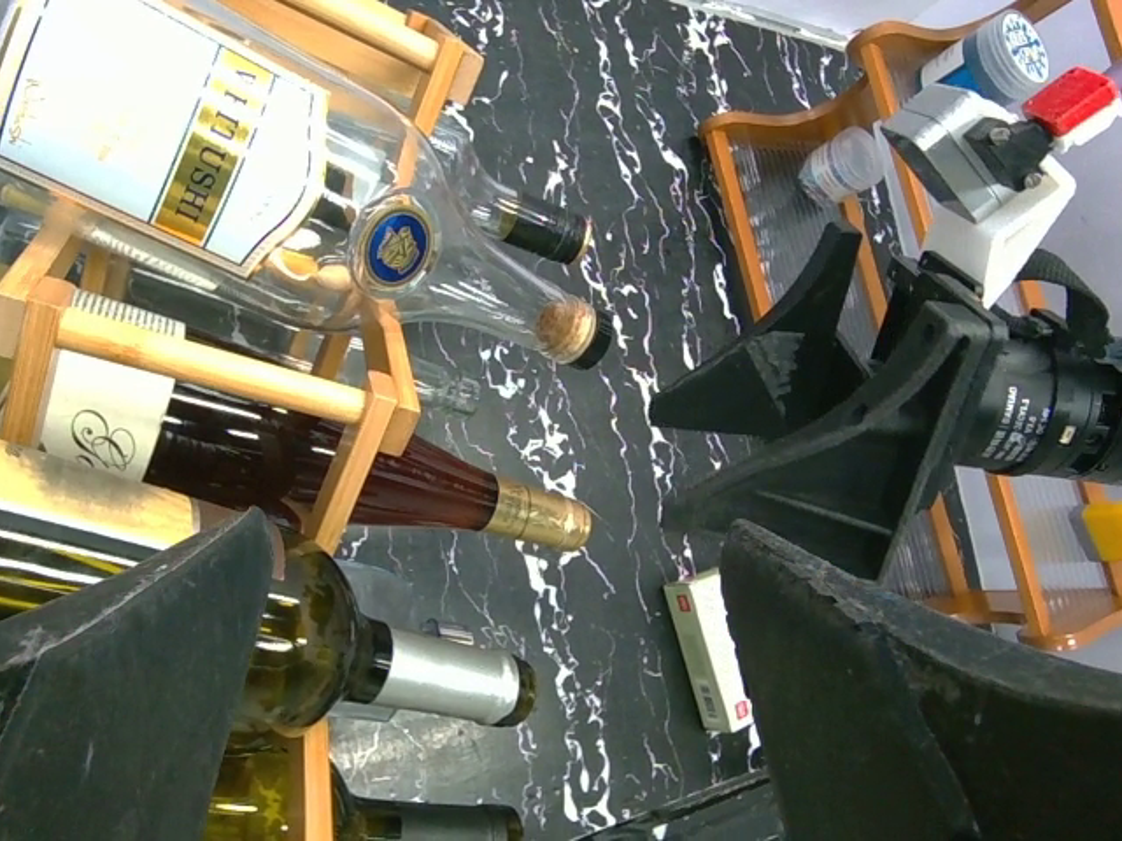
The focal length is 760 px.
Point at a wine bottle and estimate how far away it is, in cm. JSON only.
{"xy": [197, 144], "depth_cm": 21.6}
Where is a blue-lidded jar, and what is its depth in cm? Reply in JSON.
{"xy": [993, 65], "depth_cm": 57.2}
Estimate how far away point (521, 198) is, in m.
0.400
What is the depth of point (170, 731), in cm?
10.5
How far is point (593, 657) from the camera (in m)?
0.548
